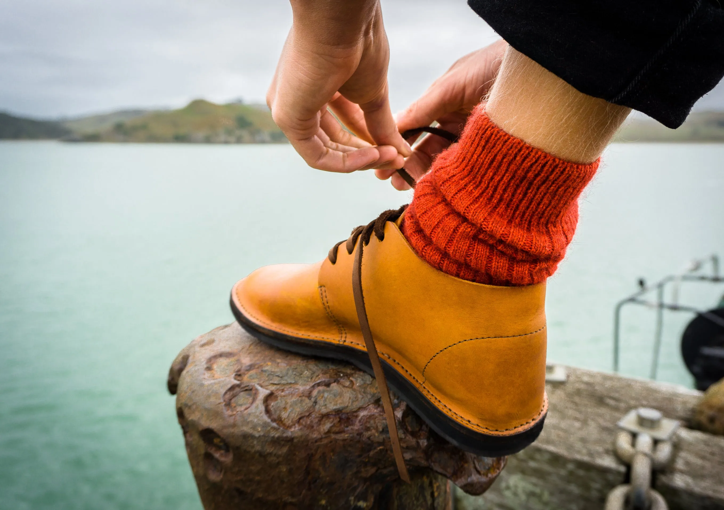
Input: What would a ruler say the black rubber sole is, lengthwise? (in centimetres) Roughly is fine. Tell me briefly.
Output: Roughly 29 centimeters at its longest.
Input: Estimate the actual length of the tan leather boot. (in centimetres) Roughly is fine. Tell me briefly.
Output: I make the tan leather boot about 27 centimeters.
